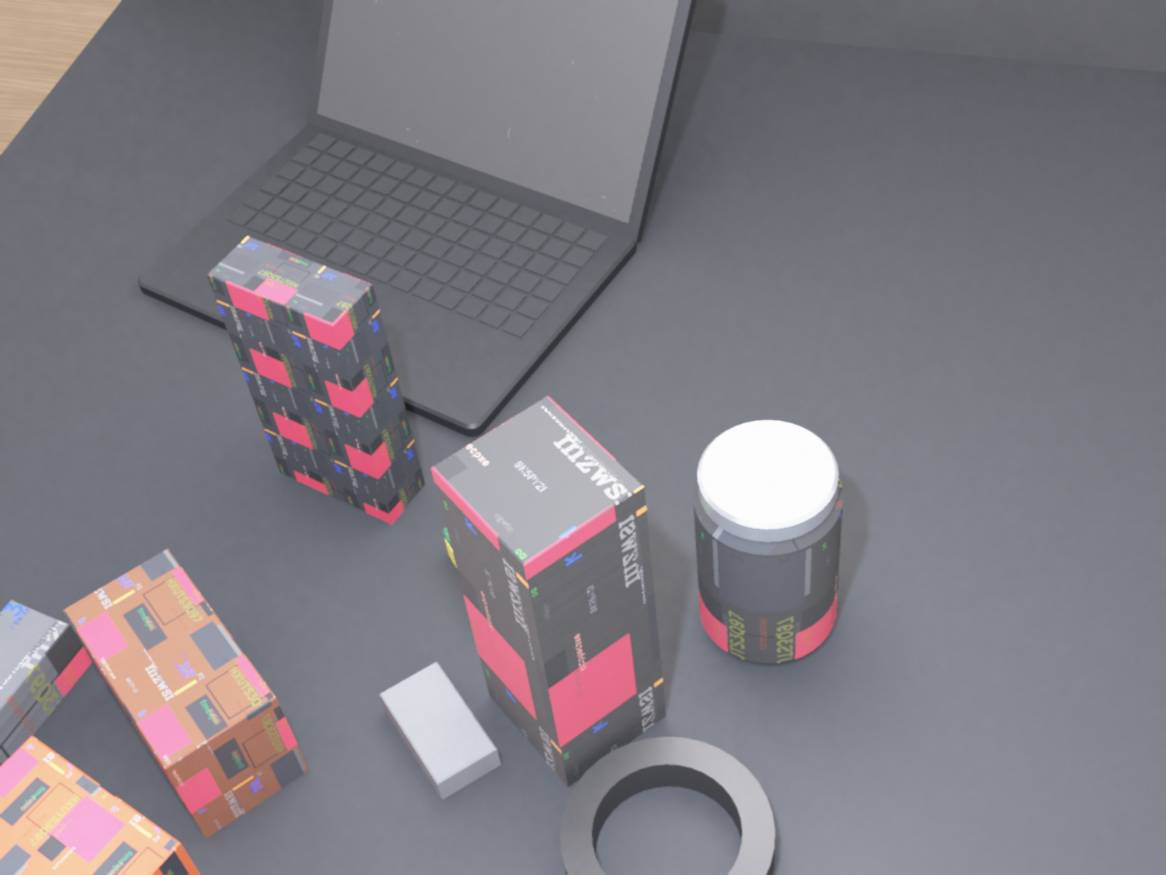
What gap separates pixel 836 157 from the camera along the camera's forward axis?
115.0cm

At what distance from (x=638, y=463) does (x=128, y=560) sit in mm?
321

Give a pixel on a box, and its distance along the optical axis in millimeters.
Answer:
(320,375), 876 millimeters

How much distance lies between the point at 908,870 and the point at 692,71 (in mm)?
682

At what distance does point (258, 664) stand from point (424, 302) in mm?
291

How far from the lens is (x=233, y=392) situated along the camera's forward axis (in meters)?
1.048

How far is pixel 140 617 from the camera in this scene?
2.742ft

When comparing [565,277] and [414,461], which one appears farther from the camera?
[565,277]

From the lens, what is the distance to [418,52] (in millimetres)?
1148

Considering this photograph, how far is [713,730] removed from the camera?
847mm

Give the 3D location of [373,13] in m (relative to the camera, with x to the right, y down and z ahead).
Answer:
(-0.156, -0.316, 1.160)

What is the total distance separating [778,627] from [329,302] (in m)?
0.299

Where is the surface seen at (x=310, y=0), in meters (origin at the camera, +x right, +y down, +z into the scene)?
(-0.236, -0.378, 1.348)

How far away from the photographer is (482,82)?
1126 mm

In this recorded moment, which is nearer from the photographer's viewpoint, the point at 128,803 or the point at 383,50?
the point at 128,803

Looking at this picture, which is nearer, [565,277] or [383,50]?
[565,277]

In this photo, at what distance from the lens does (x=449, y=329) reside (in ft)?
3.450

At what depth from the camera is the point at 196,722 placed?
2.590 feet
